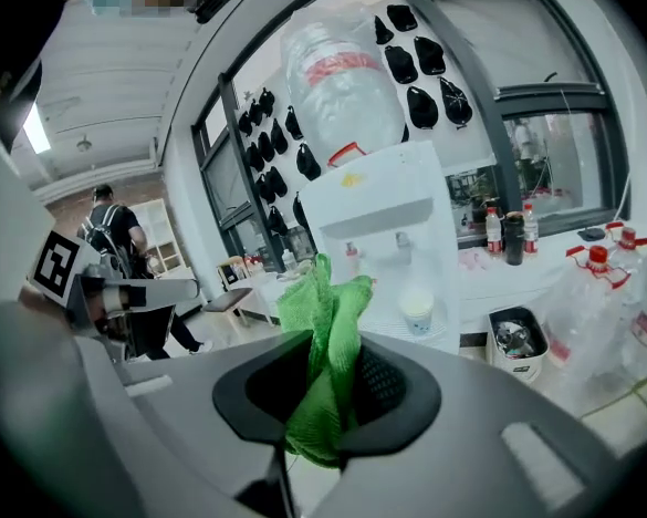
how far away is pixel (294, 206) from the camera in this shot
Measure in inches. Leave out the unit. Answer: 46.3
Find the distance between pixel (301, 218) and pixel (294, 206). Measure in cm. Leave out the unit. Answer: 10.8
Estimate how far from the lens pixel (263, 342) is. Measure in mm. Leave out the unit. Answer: 86
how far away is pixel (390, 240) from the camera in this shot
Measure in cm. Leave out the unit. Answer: 33.2
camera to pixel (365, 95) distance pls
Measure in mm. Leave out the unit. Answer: 242
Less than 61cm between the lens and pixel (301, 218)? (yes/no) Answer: no
